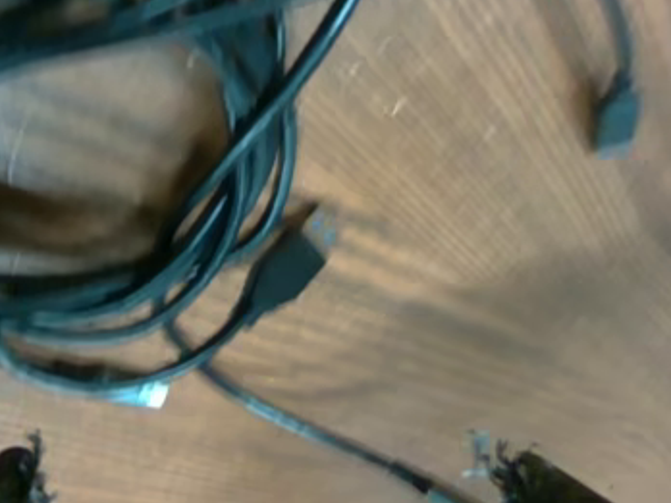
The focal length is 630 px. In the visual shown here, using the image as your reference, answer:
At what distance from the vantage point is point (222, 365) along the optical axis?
0.231 m

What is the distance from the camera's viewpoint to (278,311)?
0.747 feet

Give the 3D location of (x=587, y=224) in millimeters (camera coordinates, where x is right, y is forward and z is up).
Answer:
(109, 283, 12)

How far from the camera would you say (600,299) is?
330mm

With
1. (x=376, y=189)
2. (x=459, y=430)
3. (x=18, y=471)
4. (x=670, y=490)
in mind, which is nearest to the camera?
(x=18, y=471)

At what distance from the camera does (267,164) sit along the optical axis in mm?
172

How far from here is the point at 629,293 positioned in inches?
13.41

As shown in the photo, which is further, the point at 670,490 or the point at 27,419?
the point at 670,490

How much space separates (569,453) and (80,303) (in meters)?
0.388

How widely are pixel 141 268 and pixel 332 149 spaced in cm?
6.9

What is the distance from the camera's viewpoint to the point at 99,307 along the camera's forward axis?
15.9cm

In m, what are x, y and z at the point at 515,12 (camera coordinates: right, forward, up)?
(0.054, 0.197, 0.073)

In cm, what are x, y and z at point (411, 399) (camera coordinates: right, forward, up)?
(3.6, 30.6, -7.2)

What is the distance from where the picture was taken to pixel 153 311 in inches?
7.47

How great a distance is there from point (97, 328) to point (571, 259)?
0.210m

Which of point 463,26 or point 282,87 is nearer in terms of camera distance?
point 282,87

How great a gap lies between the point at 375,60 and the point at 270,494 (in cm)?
21.4

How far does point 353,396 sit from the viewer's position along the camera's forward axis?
0.928 feet

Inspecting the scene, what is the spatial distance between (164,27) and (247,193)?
0.159ft

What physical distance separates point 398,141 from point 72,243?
0.106 meters

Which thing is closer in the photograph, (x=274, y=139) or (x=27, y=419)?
(x=274, y=139)

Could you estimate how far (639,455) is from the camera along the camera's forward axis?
511 millimetres

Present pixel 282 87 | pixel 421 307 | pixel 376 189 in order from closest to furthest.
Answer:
pixel 282 87 < pixel 376 189 < pixel 421 307
